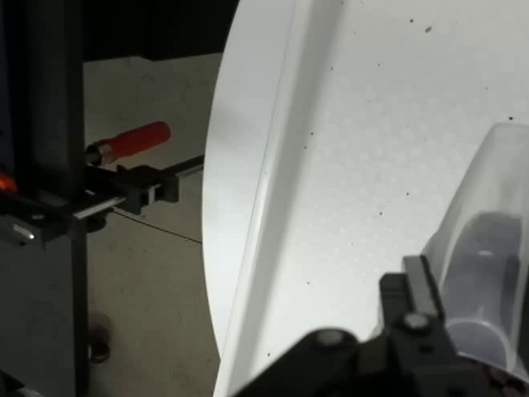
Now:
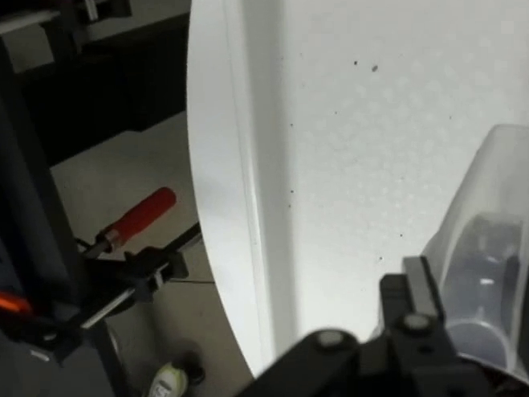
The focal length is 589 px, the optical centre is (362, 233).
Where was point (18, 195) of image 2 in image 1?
[43, 71]
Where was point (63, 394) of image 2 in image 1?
[13, 295]
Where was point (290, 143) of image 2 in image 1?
[325, 85]
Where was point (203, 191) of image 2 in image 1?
[219, 120]
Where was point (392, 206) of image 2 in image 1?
[406, 164]
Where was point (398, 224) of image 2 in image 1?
[407, 183]
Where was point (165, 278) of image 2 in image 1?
[157, 197]
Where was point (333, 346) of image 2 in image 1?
on the gripper
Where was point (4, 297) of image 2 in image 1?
out of view
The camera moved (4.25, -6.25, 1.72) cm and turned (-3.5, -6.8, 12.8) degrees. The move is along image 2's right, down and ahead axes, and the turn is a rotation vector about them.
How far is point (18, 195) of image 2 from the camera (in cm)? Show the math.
Match in image 1: (43, 71)
Lens distortion: small
With the camera's turn undone = (43, 71) rotated by (3.5, 6.8, -12.8) degrees = (94, 107)
Shift in y = 107 - 195 = -88 px
Pixels from centre = 107 - 233 = -126 px
Depth = (focal length * move down - pixels from centre * move ahead) / shift = (589 * (-6.25) - (-126) * 1.72) / (-88) = (-3681.25 - (-216.72)) / (-88) = -3464.53 / (-88) = 39.4 cm
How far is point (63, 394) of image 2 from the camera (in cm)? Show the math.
Match in image 1: (13, 295)
Lens distortion: small
With the camera's turn undone = (13, 295) rotated by (3.5, 6.8, -12.8) degrees = (120, 320)
Shift in y = 320 - 394 = -74 px
Pixels from centre = 320 - 233 = 87 px
Depth = (focal length * move down - pixels from centre * move ahead) / shift = (589 * (-6.25) - 87 * 1.72) / (-74) = (-3681.25 - 149.64) / (-74) = -3830.89 / (-74) = 51.8 cm
